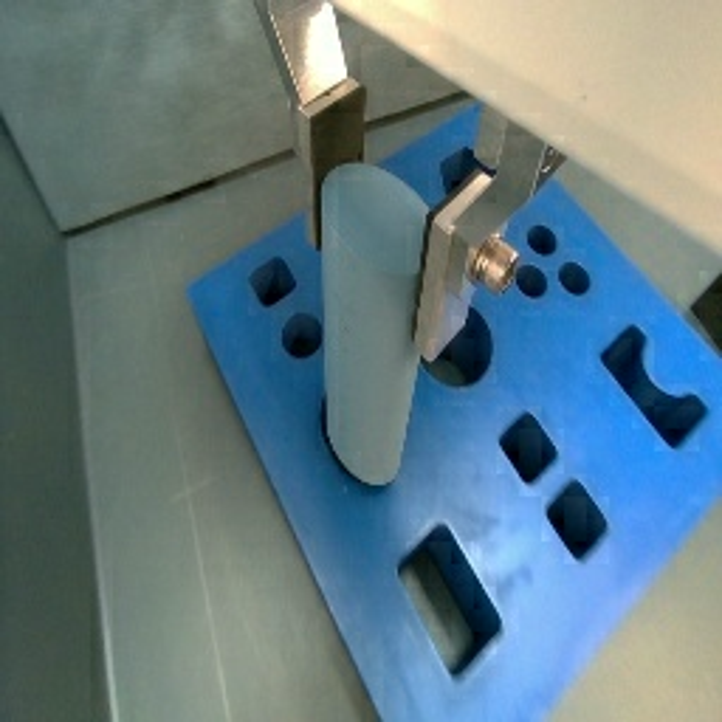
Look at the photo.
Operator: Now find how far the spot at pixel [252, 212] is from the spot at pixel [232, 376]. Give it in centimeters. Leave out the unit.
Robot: 14.4
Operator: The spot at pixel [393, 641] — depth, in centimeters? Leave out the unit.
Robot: 18.7
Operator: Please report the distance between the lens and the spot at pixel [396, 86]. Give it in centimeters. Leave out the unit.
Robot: 37.3
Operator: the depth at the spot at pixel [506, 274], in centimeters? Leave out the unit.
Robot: 10.6
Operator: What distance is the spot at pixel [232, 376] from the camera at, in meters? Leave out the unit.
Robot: 0.233
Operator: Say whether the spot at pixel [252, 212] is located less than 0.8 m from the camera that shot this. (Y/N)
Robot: Y.
